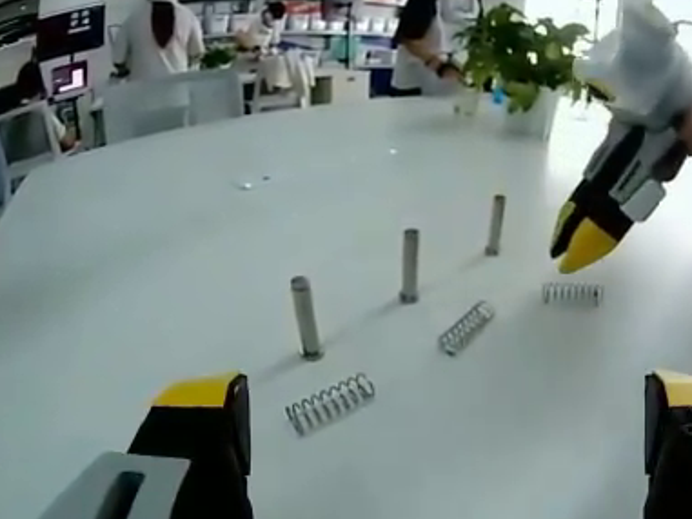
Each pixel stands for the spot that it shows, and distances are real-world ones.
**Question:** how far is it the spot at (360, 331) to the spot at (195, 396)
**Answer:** I get 189 millimetres.

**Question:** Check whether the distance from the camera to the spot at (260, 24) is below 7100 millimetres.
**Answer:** yes

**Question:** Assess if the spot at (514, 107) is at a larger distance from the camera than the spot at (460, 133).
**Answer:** no

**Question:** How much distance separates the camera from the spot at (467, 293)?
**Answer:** Its depth is about 310 millimetres.

